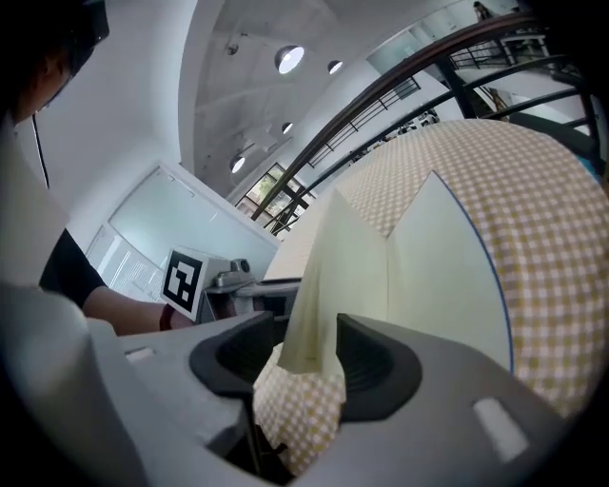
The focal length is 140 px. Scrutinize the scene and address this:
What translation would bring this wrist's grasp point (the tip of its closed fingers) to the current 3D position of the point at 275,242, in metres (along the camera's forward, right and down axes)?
(1.866, -0.408, -0.048)

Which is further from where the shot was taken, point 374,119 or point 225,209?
point 374,119

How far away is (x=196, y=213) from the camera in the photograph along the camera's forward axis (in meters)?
1.491

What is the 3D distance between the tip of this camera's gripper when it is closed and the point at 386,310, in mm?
151

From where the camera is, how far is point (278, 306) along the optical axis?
13.2 cm

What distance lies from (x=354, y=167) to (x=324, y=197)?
0.207 metres

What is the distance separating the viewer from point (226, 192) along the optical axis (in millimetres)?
4307

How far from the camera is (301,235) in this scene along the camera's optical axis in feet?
2.066

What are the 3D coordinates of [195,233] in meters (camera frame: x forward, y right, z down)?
(1.455, -1.299, -0.097)

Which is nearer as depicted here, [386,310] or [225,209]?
[386,310]

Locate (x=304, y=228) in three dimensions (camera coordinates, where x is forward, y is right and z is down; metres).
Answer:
(0.649, -0.006, -0.059)

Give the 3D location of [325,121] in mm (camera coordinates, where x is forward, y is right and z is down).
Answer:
(5384, 945, -5516)

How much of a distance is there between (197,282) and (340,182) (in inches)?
26.86

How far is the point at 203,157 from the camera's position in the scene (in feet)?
11.174

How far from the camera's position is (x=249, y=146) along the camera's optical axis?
154.08 inches

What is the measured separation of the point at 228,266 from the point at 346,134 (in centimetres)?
767.7

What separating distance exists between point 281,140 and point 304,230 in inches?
265.88

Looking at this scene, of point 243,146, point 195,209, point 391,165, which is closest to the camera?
point 391,165

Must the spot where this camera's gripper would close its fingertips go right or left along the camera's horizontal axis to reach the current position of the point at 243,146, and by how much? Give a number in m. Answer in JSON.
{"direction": "left", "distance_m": 2.060}

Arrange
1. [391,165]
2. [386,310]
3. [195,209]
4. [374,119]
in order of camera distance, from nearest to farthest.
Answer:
[386,310] < [391,165] < [195,209] < [374,119]

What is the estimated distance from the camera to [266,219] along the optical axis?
19.948ft

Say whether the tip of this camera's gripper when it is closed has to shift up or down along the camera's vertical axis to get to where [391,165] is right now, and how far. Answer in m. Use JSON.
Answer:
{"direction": "up", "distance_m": 0.297}

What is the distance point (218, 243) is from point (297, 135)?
735.4 cm

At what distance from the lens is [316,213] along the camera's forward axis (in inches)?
25.24

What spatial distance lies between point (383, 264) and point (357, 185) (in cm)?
37.0

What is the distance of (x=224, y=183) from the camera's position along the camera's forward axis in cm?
424.9
